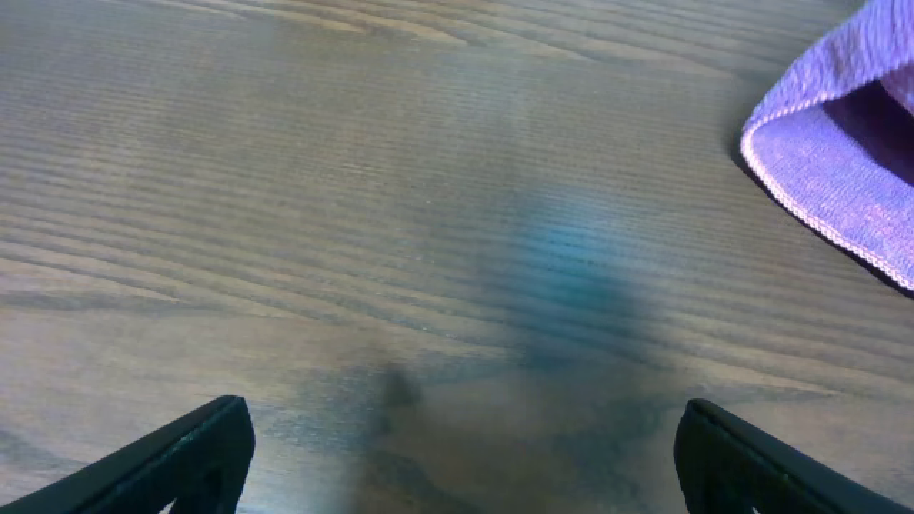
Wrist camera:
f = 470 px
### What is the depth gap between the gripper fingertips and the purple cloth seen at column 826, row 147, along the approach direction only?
169 millimeters

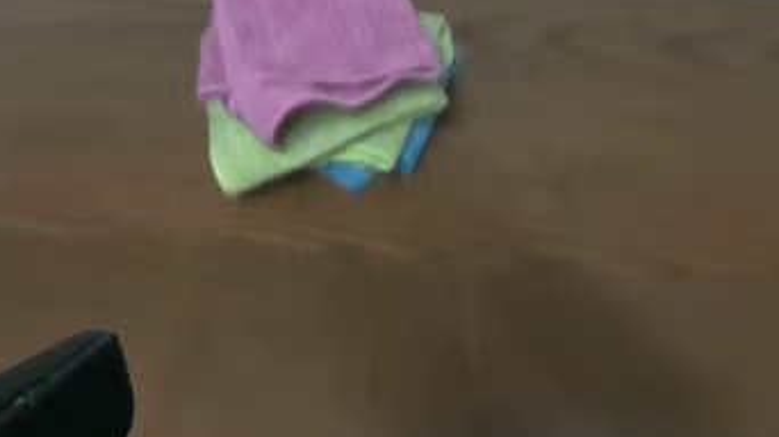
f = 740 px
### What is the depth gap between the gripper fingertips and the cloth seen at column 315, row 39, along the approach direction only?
401 millimeters

